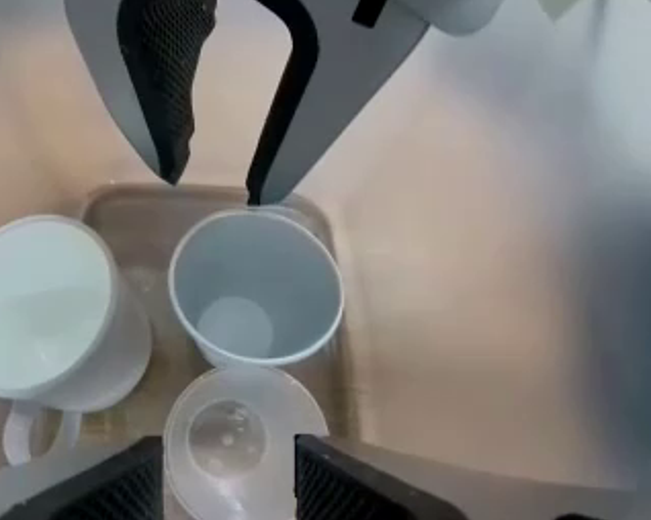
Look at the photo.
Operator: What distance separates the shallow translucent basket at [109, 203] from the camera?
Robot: Approximately 21.6 cm.
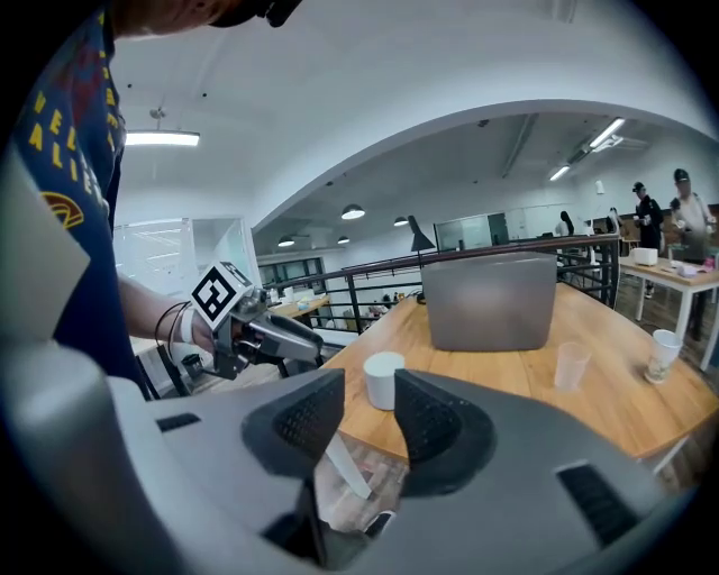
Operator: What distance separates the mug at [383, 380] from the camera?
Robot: Approximately 27.4 cm.
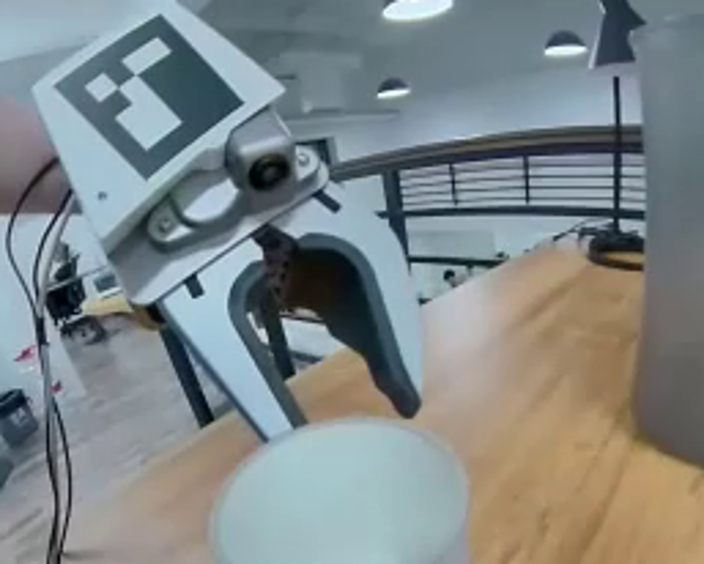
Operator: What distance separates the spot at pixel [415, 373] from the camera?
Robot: Approximately 18.1 cm.
